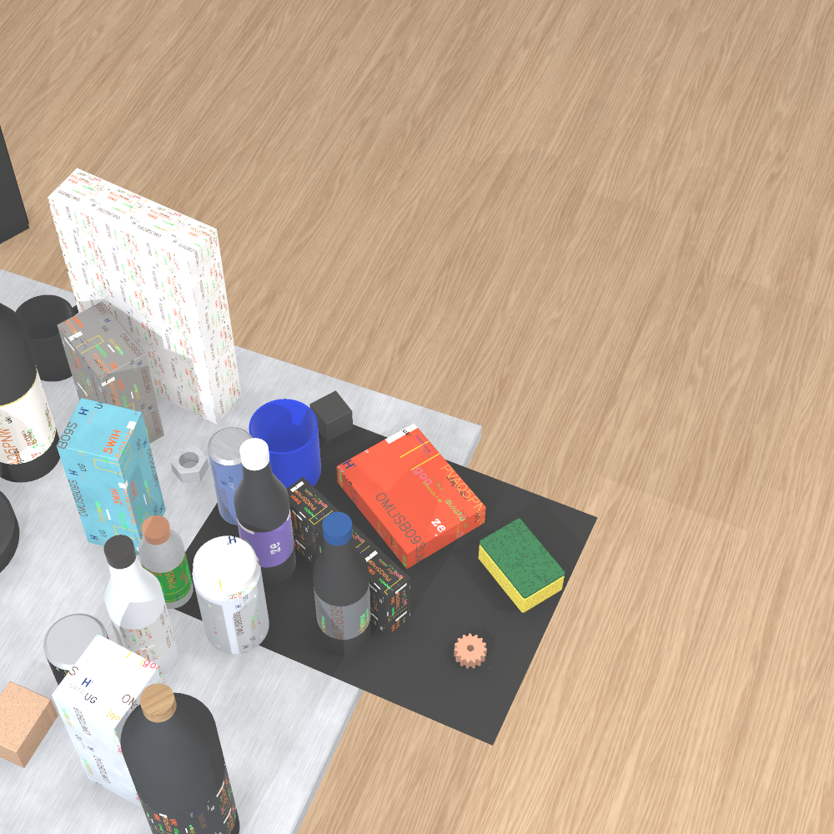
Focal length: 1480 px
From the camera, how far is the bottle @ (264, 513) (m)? 1.60 m
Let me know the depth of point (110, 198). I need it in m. 1.66 m
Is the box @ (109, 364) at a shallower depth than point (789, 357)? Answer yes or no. yes
